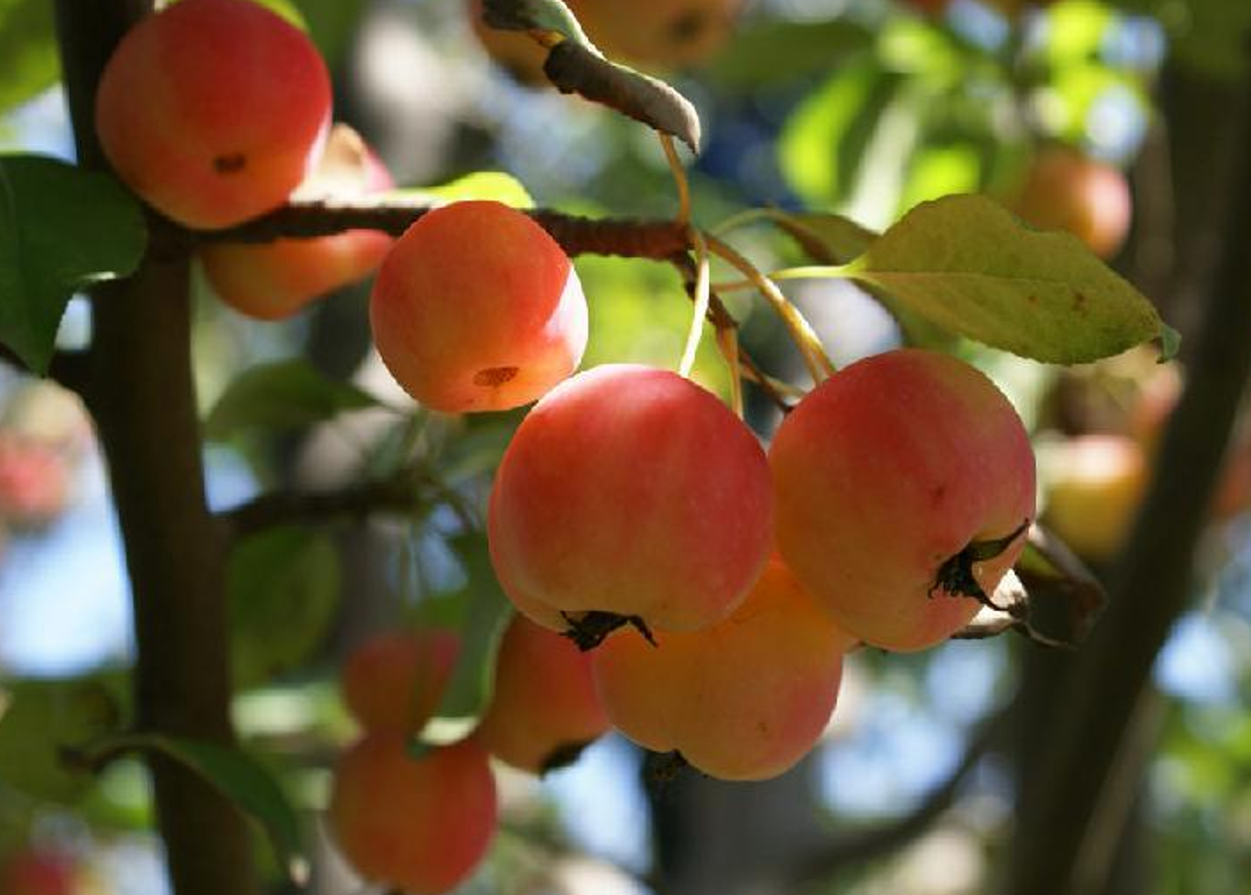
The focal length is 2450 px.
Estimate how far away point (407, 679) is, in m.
0.410
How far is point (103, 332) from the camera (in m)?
0.357
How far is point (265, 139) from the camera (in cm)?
33.3
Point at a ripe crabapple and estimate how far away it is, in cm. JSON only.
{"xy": [901, 496], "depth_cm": 28.5}
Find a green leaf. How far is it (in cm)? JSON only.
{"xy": [1006, 281], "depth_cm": 30.8}
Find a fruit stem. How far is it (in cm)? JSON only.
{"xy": [782, 309], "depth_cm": 31.6}
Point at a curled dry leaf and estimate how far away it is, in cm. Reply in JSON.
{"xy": [622, 91], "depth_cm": 28.2}
